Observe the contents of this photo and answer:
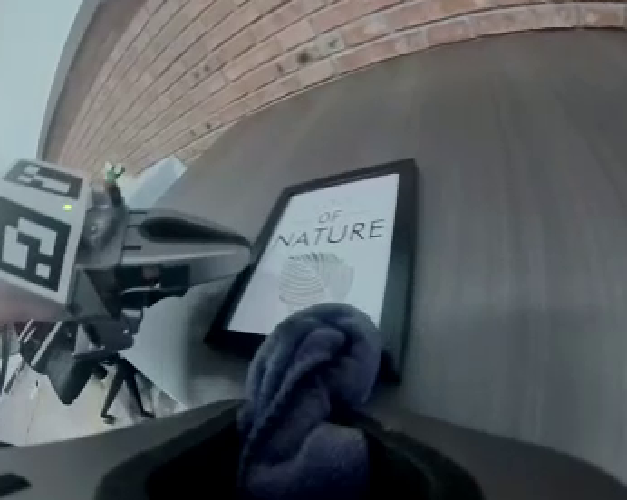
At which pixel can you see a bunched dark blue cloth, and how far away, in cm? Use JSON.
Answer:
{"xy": [312, 363], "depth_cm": 8.9}

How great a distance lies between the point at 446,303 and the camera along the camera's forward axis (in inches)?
6.25

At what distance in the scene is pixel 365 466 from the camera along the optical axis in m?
0.067

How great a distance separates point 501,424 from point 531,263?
0.099m

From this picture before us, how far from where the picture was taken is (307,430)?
75 mm

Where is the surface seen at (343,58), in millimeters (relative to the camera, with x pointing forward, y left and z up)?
(662, -87, 515)

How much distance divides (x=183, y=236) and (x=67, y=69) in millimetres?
1554

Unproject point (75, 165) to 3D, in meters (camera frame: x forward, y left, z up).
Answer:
(1.776, 1.977, 0.747)

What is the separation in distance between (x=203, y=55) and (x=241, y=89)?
7.04 inches

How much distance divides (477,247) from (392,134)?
0.217m

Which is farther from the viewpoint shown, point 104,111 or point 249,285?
point 104,111

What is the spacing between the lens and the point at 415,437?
0.065 m

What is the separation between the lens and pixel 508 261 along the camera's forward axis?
0.517ft

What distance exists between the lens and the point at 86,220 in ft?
0.509

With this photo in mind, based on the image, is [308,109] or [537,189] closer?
[537,189]

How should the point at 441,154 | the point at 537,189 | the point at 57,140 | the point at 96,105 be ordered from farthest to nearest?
1. the point at 57,140
2. the point at 96,105
3. the point at 441,154
4. the point at 537,189

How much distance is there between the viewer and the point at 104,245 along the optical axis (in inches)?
6.19

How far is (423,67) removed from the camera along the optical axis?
19.00 inches
